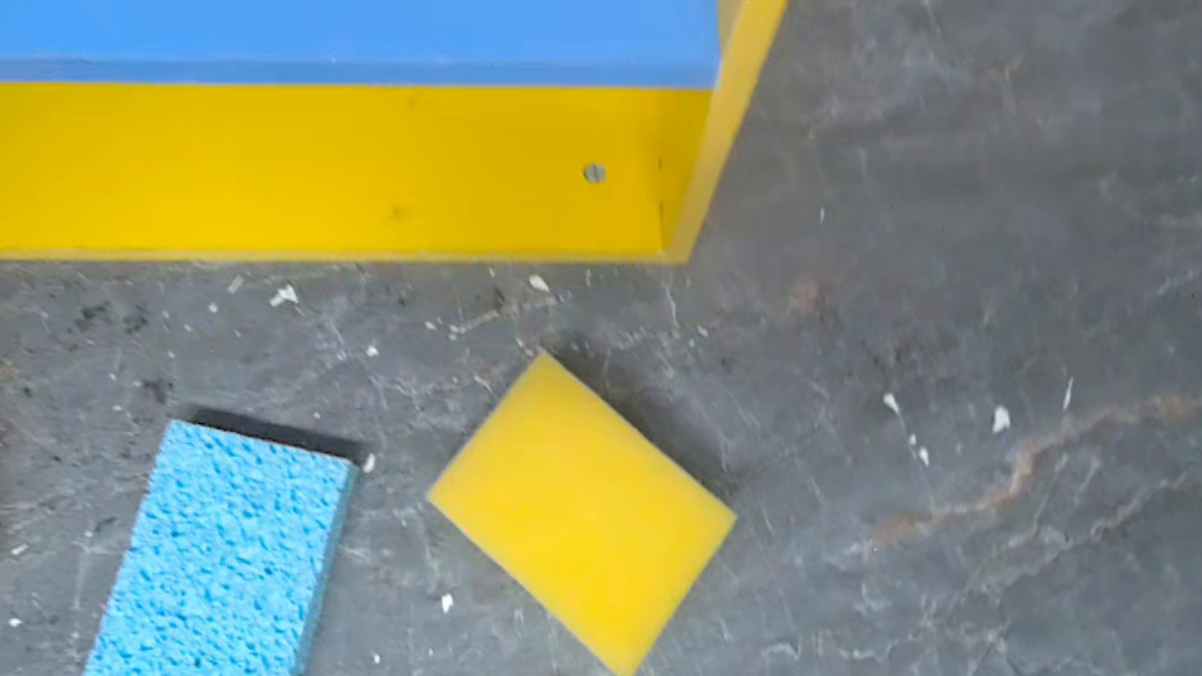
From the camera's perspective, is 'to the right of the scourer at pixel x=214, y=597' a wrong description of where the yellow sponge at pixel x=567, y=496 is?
no

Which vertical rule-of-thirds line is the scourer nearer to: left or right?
left

